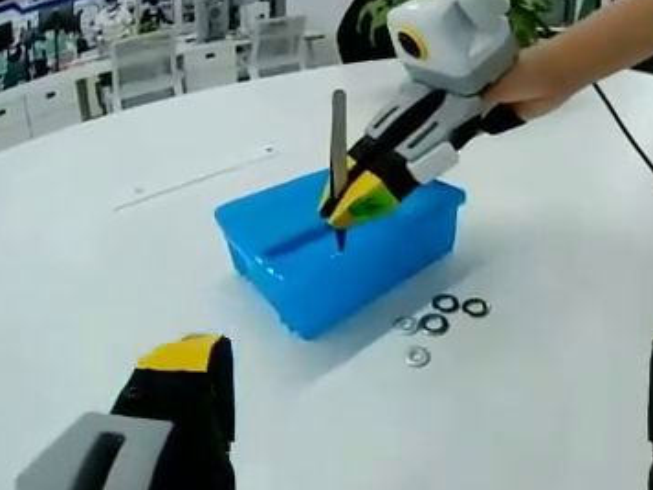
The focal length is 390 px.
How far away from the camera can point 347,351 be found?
9.50 inches

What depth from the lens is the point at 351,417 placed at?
0.201 metres

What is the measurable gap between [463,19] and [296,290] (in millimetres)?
196

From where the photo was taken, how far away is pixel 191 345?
109 mm

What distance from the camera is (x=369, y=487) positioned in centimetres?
16.5

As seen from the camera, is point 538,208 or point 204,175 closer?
point 538,208

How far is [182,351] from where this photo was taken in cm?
10.5

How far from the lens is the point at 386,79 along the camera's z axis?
0.954m

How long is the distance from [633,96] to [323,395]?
44.59 inches

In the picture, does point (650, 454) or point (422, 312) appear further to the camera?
point (422, 312)

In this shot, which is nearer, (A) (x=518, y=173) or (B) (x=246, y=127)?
(A) (x=518, y=173)

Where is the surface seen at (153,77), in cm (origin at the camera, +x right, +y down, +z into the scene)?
(-117.8, -96.0, 215.1)

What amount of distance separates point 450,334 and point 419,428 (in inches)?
2.93

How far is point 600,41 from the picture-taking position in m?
0.196

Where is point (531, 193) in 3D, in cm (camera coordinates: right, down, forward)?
(22.4, -5.3, 38.1)

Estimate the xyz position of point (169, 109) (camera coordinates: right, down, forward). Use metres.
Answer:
(-0.397, -0.297, 0.846)

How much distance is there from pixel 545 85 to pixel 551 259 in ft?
0.478

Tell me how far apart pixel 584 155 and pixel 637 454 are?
461 millimetres

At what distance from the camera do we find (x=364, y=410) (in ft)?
0.668

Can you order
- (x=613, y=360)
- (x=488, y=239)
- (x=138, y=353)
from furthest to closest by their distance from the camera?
(x=488, y=239) → (x=138, y=353) → (x=613, y=360)

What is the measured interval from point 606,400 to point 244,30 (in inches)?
143.14

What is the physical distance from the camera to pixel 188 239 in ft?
1.206

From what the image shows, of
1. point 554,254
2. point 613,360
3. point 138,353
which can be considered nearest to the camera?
point 613,360
